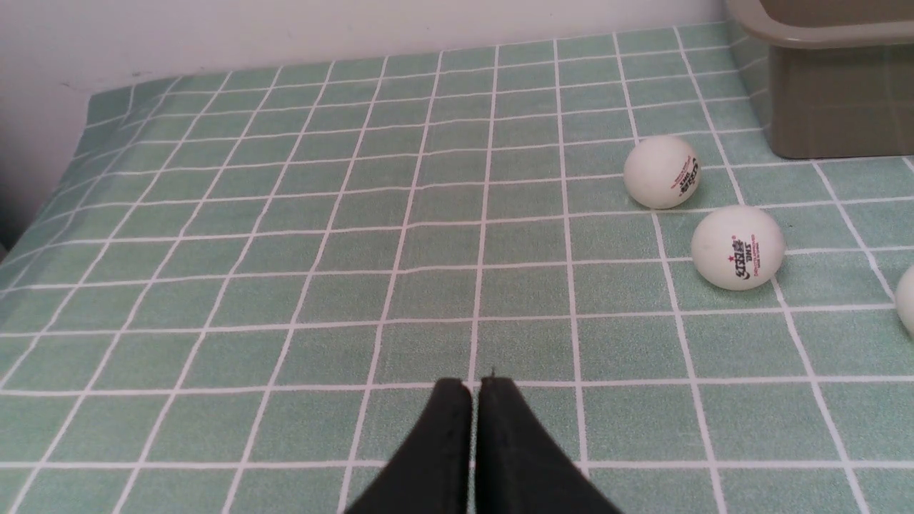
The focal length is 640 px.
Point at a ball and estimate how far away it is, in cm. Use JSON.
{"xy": [737, 238], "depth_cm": 32.2}
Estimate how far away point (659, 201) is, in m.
0.39
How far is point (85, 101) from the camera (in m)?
0.69
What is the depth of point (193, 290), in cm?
40.9
